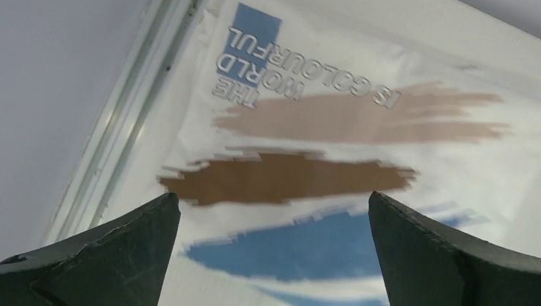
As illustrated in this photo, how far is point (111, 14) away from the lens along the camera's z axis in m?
0.283

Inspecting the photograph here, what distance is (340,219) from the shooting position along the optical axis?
264 mm

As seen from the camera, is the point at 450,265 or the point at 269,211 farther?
the point at 269,211

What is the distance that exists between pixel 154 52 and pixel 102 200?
0.463 feet

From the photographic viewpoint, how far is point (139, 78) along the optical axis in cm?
28.6

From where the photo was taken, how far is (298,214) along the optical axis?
26.9 centimetres

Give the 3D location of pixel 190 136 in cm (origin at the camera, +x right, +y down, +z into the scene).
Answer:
(-7.1, -1.4, 28.1)

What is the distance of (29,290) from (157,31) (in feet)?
0.874

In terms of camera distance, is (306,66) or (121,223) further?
(306,66)

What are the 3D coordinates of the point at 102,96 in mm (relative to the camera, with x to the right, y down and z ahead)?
(-150, -50, 287)

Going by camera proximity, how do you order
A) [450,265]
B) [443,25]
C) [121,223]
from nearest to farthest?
[450,265] < [121,223] < [443,25]

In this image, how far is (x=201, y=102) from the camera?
280 millimetres

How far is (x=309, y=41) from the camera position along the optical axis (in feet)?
0.880

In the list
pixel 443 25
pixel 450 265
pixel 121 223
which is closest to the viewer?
pixel 450 265

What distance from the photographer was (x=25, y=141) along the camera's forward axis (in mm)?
279

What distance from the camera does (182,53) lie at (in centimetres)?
28.1

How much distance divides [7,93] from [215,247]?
219 millimetres

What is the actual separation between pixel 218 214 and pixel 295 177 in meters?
0.075

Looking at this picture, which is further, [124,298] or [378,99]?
[378,99]

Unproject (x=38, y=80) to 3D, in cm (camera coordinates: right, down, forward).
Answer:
(-19.9, -6.2, 27.5)

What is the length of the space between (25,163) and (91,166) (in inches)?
2.12

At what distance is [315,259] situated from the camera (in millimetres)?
266
